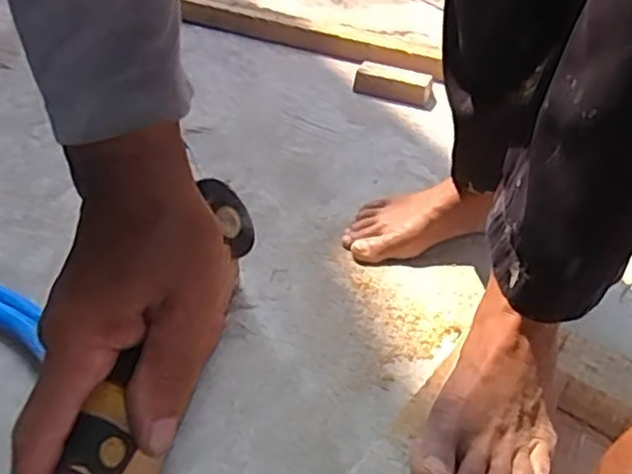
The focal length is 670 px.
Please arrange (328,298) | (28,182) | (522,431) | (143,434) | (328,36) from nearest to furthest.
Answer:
(143,434), (522,431), (328,298), (28,182), (328,36)

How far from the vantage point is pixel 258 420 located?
1.724ft

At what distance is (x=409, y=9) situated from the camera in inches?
63.50

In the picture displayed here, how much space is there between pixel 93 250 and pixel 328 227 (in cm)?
50.5

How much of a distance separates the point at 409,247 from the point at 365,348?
15.2cm

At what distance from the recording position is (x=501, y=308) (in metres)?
0.49

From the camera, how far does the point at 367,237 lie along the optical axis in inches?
28.45

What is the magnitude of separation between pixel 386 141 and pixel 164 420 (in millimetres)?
739

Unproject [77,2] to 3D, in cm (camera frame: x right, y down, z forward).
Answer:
(-9.4, -9.2, 26.5)

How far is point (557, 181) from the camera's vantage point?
1.422ft

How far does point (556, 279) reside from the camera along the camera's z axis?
443mm

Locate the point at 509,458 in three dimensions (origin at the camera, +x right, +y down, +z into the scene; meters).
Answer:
(0.129, 0.148, 0.450)

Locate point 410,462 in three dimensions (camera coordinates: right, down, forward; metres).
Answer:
(0.063, 0.150, 0.449)

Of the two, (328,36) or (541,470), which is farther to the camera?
(328,36)

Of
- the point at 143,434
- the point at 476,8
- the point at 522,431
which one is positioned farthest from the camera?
the point at 476,8

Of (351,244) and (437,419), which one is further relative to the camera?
(351,244)

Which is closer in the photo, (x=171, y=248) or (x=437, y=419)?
(x=171, y=248)

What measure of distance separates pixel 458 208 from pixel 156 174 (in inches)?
19.68

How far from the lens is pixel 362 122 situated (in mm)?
998

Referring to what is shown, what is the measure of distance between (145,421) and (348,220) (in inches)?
20.87

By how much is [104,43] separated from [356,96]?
82.6cm

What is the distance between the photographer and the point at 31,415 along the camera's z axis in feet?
0.83

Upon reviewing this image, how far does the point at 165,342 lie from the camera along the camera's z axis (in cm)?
26.2
